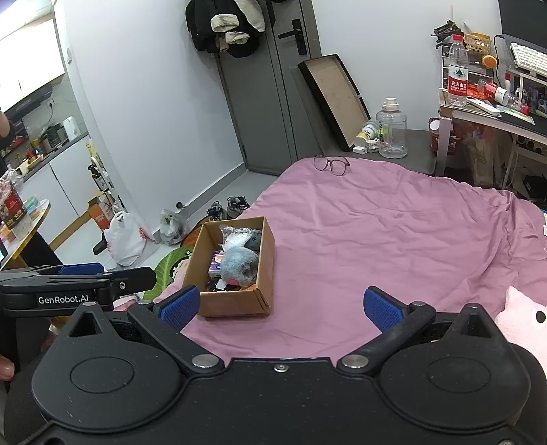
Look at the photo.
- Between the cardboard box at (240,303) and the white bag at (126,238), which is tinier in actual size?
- the cardboard box
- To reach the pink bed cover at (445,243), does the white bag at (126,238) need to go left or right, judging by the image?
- right
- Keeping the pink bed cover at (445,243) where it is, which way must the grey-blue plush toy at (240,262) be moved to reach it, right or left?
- right
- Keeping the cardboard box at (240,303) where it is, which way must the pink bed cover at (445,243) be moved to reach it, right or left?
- left
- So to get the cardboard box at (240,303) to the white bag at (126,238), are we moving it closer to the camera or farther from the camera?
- farther
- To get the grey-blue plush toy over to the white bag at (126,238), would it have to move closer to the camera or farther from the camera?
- farther
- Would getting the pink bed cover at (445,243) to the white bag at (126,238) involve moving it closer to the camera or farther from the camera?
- farther
